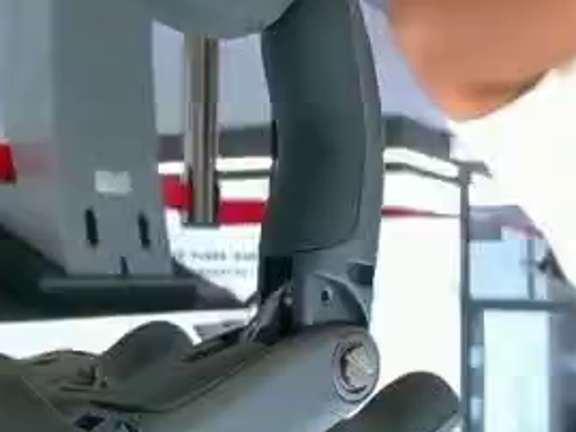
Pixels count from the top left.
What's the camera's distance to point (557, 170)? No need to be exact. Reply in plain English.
From the lens, point (557, 170) is about 682mm away.

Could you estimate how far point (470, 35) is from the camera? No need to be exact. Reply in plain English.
Point (470, 35) is at a depth of 611mm.

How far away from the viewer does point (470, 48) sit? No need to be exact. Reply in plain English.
From the look of it, point (470, 48) is 616mm from the camera.

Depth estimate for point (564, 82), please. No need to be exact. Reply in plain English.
The distance between the lens and point (564, 82) is 636mm.

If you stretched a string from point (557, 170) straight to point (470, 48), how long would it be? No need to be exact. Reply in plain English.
Measured point to point, point (557, 170) and point (470, 48) are 128mm apart.

